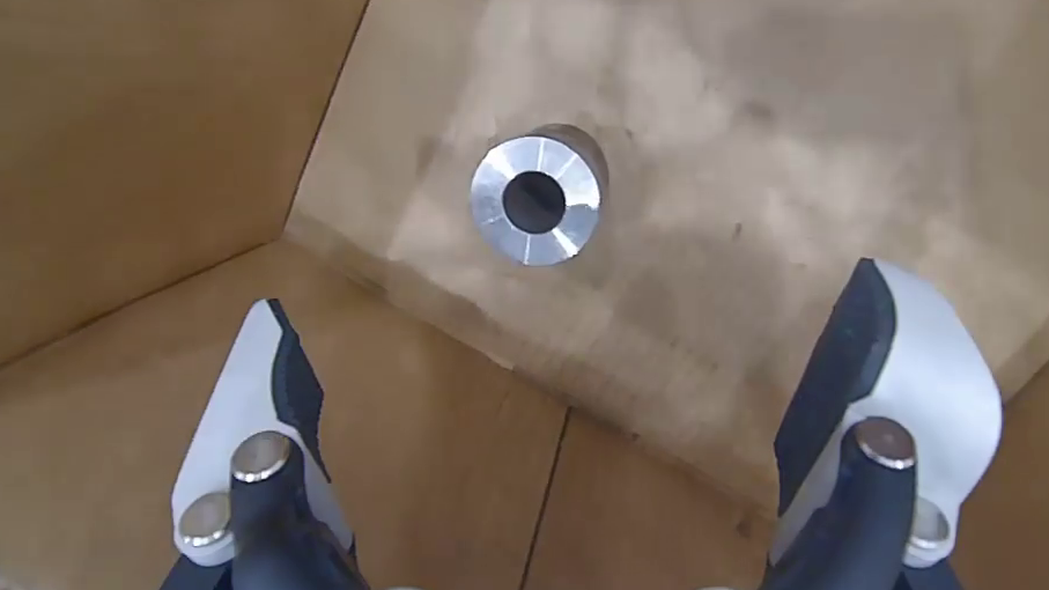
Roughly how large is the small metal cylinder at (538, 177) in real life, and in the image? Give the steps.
Real span ≈ 4.1 cm
Edge pixels: (538, 128), (538, 265)
Span in the image = 265 − 128 = 137 px
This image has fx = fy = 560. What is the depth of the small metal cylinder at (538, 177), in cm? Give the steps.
Distance = focal length × real span / span in the image = 560 × 4.1 / 137 = 16.8 cm
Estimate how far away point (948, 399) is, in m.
0.078
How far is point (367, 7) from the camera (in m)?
0.206
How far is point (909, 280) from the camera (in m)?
0.092
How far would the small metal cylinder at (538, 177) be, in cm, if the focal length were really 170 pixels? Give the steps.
Distance = focal length × real span / span in the image = 170 × 4.1 / 137 = 5.1 cm
